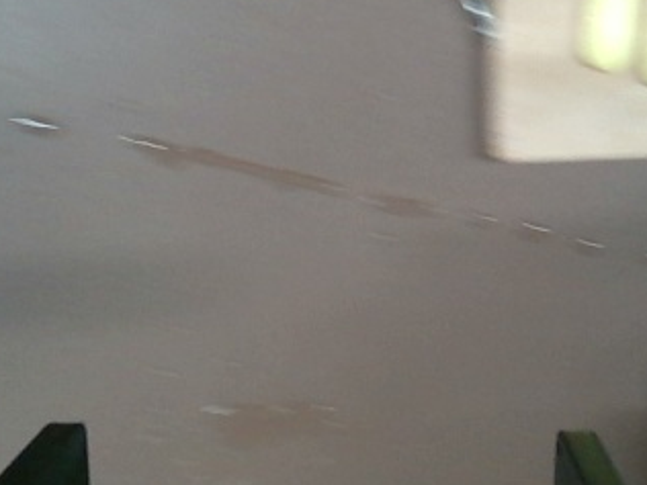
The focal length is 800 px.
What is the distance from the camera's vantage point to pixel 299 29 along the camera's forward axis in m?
0.401

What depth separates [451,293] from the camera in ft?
1.416

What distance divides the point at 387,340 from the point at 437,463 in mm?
78

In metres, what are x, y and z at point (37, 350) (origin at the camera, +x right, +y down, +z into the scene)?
(-0.155, 0.058, 0.449)

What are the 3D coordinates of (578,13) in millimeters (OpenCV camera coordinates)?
(127, -114, 380)

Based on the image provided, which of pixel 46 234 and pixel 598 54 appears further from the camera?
pixel 46 234

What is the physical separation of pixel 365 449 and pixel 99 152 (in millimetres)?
218

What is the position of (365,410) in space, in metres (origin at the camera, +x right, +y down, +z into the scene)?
(0.024, 0.093, 0.450)

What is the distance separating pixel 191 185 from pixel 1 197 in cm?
10.1

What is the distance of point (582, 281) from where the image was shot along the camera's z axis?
0.427m

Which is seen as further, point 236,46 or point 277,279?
point 277,279

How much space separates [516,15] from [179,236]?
0.210 m

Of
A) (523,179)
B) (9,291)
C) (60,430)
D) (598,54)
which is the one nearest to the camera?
(60,430)

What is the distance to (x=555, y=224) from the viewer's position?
42.0cm

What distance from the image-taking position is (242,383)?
1.474 ft

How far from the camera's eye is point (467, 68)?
15.80 inches

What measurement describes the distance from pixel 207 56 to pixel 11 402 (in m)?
0.221

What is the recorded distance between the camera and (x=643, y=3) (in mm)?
375

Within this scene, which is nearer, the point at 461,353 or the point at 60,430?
the point at 60,430

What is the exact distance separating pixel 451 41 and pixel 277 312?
0.563 feet

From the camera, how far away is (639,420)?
0.444m

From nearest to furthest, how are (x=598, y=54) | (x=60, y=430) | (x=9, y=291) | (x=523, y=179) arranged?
(x=60, y=430)
(x=598, y=54)
(x=523, y=179)
(x=9, y=291)

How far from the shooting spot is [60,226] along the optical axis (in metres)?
0.431
